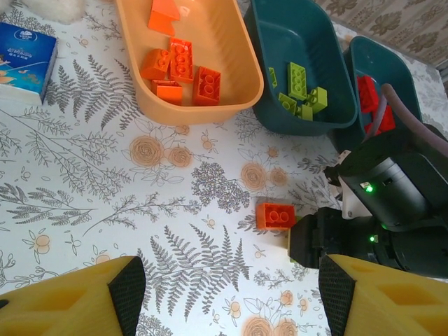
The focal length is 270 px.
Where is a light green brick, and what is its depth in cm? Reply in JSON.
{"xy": [316, 99], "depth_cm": 44.0}
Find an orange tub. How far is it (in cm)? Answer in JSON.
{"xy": [212, 24], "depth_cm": 42.0}
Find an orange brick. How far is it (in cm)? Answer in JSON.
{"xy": [156, 63], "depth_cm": 33.4}
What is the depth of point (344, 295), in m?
0.075
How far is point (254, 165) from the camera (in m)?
0.387
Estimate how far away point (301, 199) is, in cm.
40.2
